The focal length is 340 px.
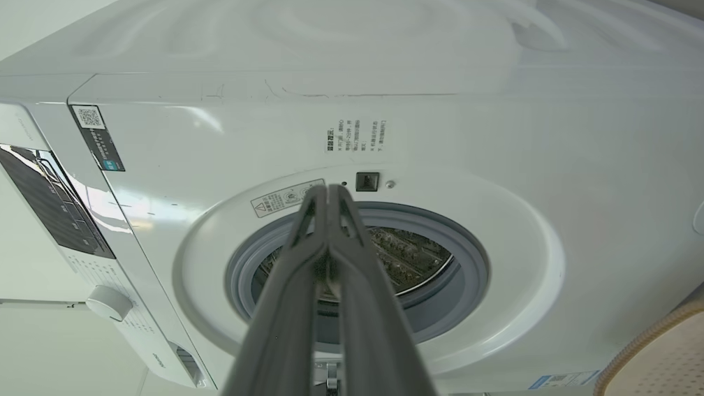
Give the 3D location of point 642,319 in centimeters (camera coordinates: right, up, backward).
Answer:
(42.2, -17.6, -53.4)

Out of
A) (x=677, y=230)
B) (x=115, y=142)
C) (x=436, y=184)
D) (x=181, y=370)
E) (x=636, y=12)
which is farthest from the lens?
(x=181, y=370)

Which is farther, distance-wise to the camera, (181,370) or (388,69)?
(181,370)

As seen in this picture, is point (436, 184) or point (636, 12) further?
point (636, 12)

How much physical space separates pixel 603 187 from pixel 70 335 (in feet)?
5.089

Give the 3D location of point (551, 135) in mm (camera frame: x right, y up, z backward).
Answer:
(166, 52, -298)

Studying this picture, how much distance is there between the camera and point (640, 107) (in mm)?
287

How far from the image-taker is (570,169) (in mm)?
324

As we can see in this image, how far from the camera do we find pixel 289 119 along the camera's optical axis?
10.61 inches

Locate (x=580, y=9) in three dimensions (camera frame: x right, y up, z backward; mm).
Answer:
(334, 277, -508)

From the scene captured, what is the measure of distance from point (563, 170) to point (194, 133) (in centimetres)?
32.4

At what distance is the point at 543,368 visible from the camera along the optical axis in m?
0.629

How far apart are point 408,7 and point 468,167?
0.982 ft

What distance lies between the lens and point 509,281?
1.560 ft

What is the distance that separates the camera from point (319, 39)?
36.1 cm

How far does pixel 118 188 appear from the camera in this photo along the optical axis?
0.309 metres

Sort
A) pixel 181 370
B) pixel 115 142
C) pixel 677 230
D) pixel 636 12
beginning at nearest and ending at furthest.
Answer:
pixel 115 142, pixel 677 230, pixel 636 12, pixel 181 370

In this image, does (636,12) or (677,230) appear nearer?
(677,230)

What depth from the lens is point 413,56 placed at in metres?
0.325

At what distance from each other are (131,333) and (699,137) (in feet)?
2.398

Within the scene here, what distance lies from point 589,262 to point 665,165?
0.139 metres

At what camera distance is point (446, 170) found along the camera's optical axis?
314 millimetres

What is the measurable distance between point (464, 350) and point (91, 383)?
1.155 metres
